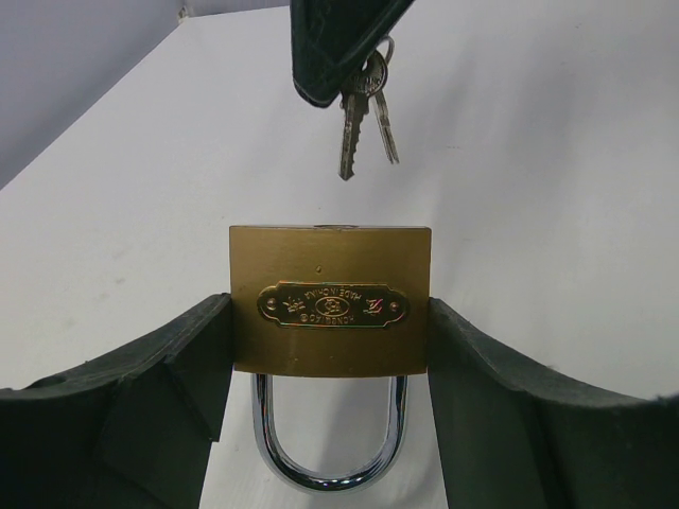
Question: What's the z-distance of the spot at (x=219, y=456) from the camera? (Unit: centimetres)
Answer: 22.3

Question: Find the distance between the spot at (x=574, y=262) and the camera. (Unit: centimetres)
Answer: 24.2

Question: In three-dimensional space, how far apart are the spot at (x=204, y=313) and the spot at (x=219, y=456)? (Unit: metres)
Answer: 0.140

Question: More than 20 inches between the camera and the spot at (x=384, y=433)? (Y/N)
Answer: N

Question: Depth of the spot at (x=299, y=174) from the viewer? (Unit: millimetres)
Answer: 353

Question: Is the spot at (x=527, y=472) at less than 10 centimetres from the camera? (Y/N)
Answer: Y

